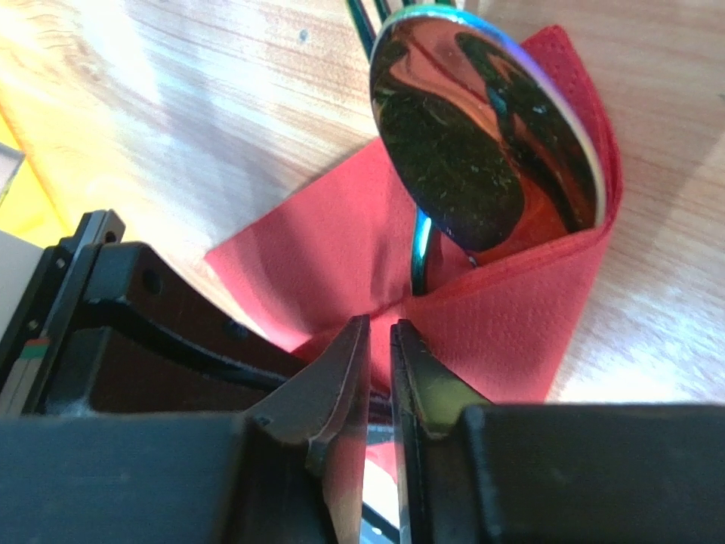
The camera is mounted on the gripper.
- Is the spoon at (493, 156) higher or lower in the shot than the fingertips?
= higher
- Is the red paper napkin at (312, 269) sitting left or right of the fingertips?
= left
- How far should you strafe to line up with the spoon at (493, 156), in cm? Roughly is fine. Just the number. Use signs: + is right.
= +2
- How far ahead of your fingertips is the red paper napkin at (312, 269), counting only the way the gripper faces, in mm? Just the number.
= 28
